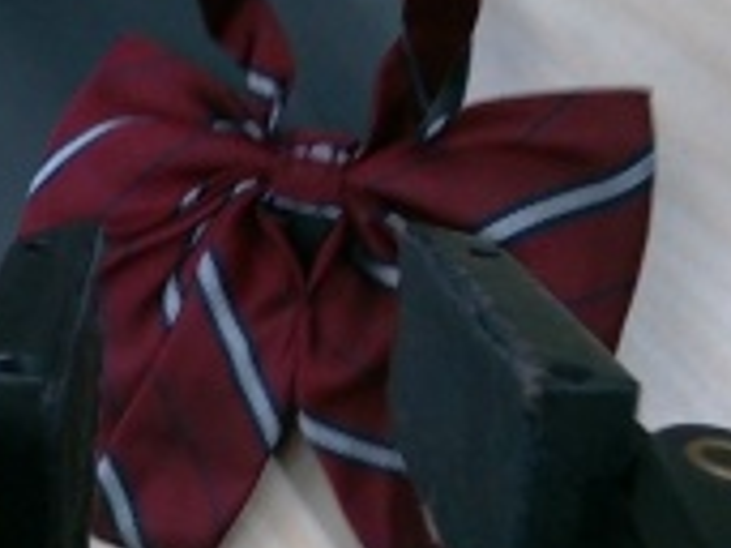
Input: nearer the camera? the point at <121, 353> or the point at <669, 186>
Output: the point at <121, 353>
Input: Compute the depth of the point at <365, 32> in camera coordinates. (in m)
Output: 0.243 meters
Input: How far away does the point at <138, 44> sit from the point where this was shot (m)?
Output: 0.215 meters
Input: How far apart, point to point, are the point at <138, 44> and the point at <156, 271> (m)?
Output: 0.059 meters
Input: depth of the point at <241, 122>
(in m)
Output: 0.203 meters
